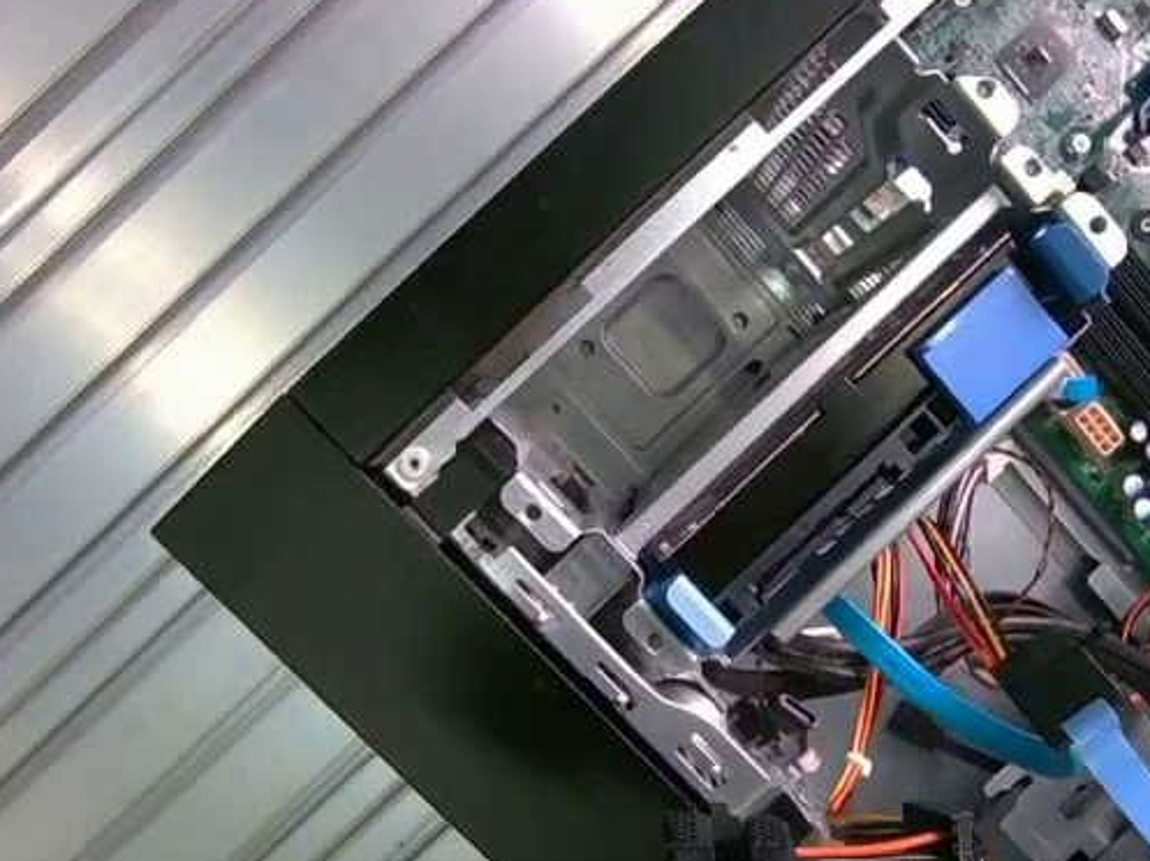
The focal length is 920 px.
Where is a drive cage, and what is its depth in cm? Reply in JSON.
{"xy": [635, 376], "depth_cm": 33.7}
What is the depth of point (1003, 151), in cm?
18.6
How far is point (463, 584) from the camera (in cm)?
16.8
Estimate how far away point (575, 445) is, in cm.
33.6
